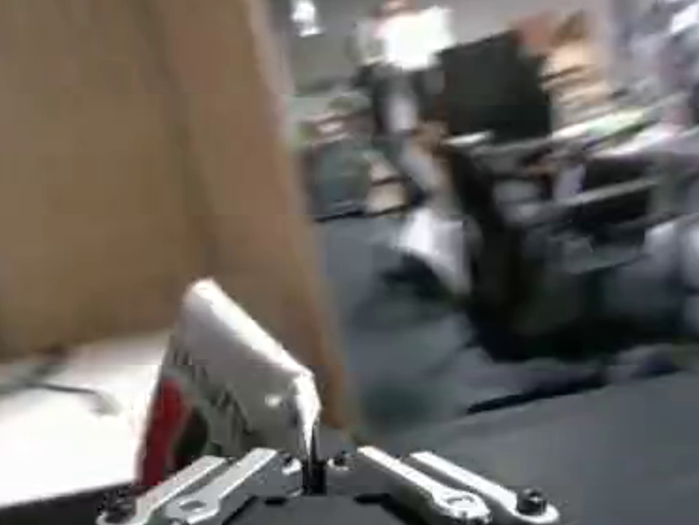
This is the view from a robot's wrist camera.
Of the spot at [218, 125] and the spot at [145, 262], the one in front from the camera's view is the spot at [218, 125].
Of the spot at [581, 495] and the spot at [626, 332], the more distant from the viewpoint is the spot at [626, 332].
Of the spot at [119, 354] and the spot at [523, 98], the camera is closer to the spot at [119, 354].
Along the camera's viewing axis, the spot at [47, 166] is 1.31 m out.
